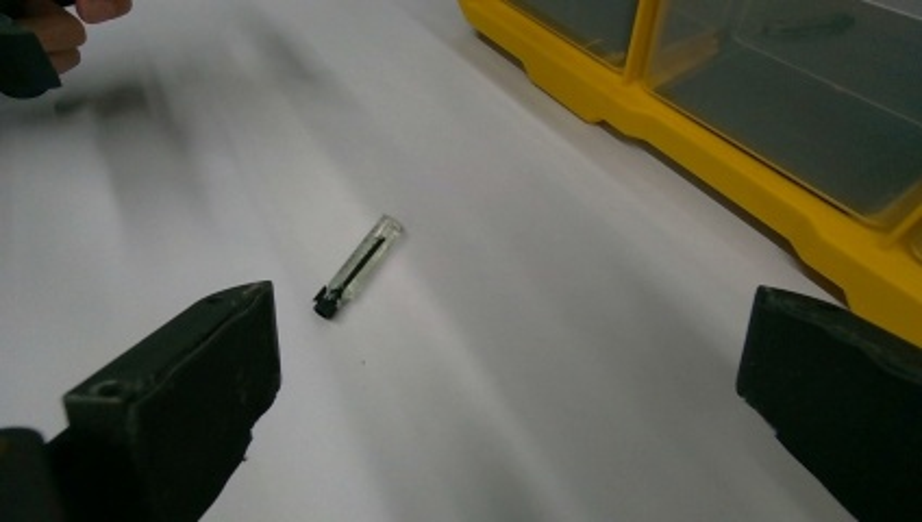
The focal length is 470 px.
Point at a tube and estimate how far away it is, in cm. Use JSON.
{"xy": [359, 266], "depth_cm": 19.9}
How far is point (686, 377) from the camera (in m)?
0.17
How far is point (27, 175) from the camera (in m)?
0.27
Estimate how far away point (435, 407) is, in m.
0.17
